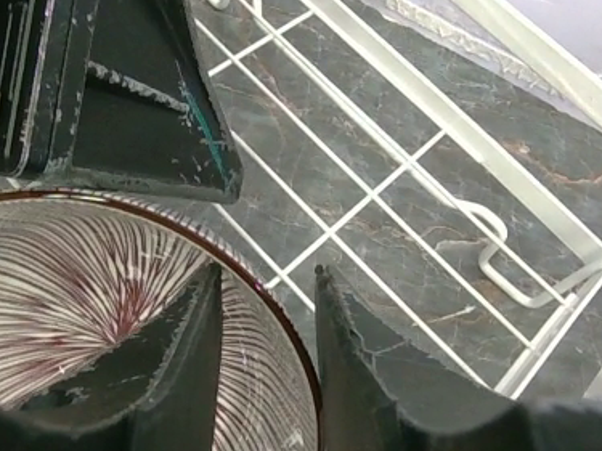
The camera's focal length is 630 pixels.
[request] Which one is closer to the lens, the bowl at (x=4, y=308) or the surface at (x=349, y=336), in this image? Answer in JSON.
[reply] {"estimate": "surface at (x=349, y=336)"}
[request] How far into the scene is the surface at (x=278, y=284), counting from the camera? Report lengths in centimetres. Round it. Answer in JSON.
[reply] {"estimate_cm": 28}
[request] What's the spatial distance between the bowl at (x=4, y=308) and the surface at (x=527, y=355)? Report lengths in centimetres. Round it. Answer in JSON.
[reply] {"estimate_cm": 18}
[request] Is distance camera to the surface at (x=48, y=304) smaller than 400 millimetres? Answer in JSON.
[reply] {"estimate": true}
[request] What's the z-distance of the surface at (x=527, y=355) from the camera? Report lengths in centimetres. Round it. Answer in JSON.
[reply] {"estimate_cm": 24}
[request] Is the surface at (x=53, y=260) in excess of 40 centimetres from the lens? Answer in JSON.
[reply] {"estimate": false}
